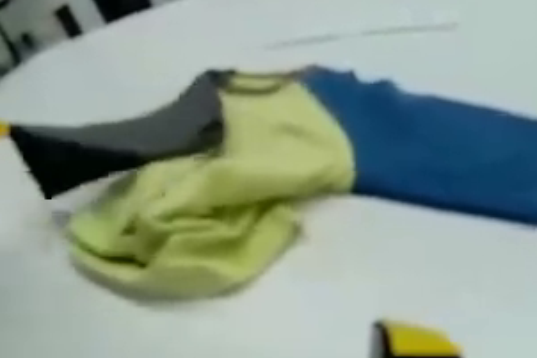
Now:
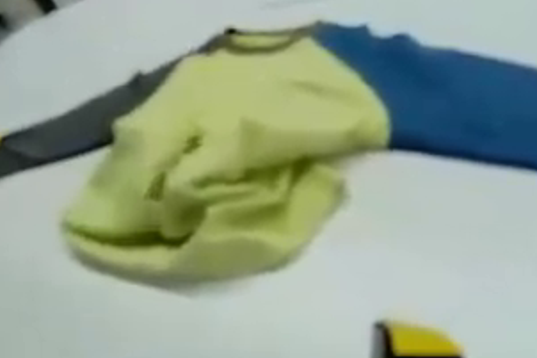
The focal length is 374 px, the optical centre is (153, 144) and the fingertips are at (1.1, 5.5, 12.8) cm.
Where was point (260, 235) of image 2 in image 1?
[215, 265]
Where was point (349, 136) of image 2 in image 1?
[314, 179]
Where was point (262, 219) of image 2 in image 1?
[219, 251]
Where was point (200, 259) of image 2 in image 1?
[159, 279]
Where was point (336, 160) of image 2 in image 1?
[299, 201]
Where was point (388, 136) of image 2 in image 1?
[352, 181]
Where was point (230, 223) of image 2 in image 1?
[189, 252]
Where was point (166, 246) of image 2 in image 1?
[135, 265]
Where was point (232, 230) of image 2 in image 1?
[190, 258]
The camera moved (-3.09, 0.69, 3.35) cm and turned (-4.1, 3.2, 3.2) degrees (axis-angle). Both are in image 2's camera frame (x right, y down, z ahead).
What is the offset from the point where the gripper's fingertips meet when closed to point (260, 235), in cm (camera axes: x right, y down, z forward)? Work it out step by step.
Same point in image 1: (215, 265)
Lens distortion: small
Without the rotation = (215, 265) rotated by (4.1, -3.2, -3.2) degrees = (198, 232)
Shift in x = 198 − 260 = -62 px
Pixels from centre = 198 − 153 = 45 px
Depth = (focal length × move right − pixels from centre × move ahead) ÷ shift = (374 × (-3.09) − 45 × 3.35) ÷ (-62) = (-1155.66 − 150.75) ÷ (-62) = -1306.41 ÷ (-62) = 21.1 cm
Right of the camera ≈ 6.4 cm
Down from the camera ≈ 5.4 cm
Offset = (right, down, depth) − fingertips = (6.4, 5.4, 21.1) − (1.1, 5.5, 12.8) = (5.3, -0.1, 8.3) cm
Between the fingers? no
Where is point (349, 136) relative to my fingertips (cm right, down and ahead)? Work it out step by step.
Same point in image 1: (314, 179)
Lens distortion: too large to triangulate
Depth ≈ 23.7 cm
Right of the camera ≈ 13.8 cm
Down from the camera ≈ -0.6 cm
Offset = (right, down, depth) − fingertips = (13.8, -0.6, 23.7) − (1.1, 5.5, 12.8) = (12.7, -6.1, 10.9) cm
Between the fingers? no
